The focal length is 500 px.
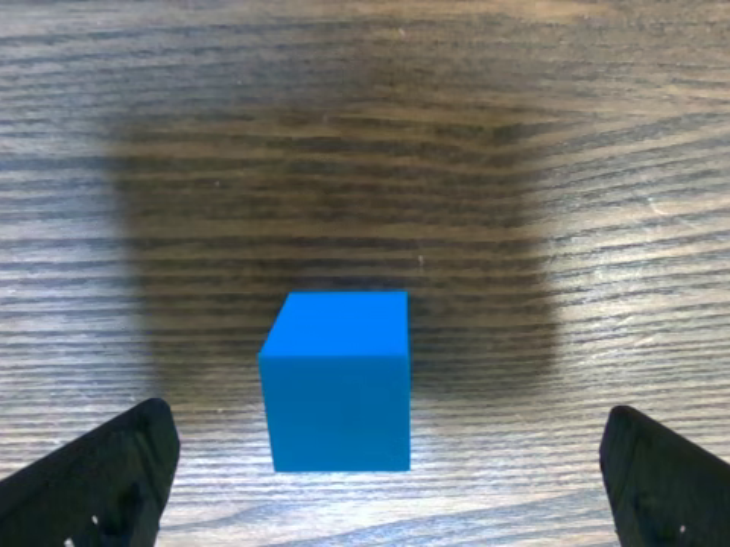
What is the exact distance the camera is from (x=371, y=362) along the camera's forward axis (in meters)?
0.083

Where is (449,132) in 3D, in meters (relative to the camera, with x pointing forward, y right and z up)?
(0.095, 0.016, 0.027)

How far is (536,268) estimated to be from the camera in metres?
0.104

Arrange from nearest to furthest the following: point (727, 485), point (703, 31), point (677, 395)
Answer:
point (727, 485), point (703, 31), point (677, 395)

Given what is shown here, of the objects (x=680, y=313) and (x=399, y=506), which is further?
(x=399, y=506)

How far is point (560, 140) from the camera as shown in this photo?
0.311 ft

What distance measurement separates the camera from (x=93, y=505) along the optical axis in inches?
2.94

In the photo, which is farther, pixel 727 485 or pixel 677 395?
pixel 677 395

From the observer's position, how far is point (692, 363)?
11.1 cm

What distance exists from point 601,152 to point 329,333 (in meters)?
0.063

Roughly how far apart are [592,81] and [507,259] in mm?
37

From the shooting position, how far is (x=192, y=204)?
103mm

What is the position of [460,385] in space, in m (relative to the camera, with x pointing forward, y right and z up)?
(0.115, 0.022, -0.026)

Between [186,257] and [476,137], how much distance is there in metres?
0.064

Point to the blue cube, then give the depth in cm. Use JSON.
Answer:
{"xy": [339, 379], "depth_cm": 8.5}

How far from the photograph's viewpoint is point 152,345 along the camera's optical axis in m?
0.115

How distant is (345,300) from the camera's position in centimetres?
10.4

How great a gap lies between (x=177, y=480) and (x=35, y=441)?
3.6 centimetres
